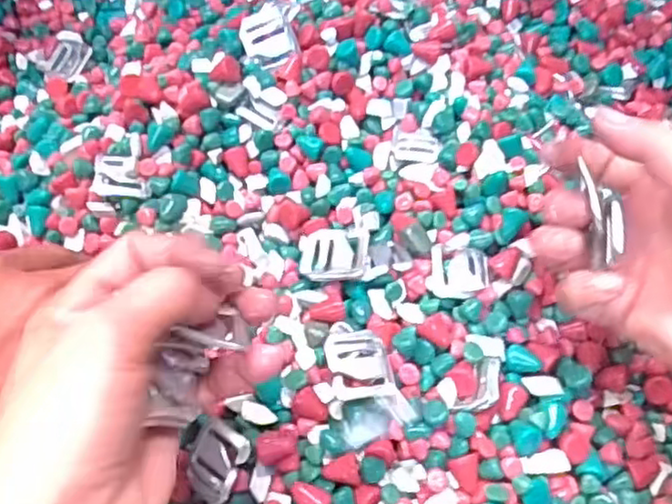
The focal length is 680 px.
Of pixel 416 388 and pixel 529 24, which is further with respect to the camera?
pixel 529 24

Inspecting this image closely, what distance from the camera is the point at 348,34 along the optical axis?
16.56 inches

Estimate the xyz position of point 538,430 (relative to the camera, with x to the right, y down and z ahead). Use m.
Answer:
(0.093, 0.082, 0.312)

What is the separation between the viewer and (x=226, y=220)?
1.243 ft

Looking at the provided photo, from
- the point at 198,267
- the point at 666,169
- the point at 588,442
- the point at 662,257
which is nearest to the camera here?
the point at 198,267

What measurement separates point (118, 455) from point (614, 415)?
245 millimetres

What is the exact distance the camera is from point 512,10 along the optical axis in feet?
1.578

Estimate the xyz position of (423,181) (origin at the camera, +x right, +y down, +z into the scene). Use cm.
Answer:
(5.0, -4.0, 38.5)

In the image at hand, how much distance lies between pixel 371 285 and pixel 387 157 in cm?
8.9

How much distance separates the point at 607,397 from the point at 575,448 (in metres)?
0.039

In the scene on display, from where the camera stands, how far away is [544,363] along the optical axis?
0.332 meters

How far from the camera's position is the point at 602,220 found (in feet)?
0.938

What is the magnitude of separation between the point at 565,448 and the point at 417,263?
0.113 metres

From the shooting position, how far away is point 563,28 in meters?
0.486

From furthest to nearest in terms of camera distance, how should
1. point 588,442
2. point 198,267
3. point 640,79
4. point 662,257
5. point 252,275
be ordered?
point 640,79
point 252,275
point 588,442
point 662,257
point 198,267

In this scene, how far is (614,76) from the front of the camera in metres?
0.449

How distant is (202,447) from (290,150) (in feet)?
0.562

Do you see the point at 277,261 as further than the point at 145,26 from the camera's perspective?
No

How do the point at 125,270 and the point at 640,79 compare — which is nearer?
the point at 125,270

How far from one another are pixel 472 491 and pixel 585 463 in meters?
0.056

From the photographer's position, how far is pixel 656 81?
47.2 cm

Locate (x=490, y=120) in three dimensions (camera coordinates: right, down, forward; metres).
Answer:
(0.088, -0.075, 0.387)

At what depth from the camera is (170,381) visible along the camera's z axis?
0.761ft
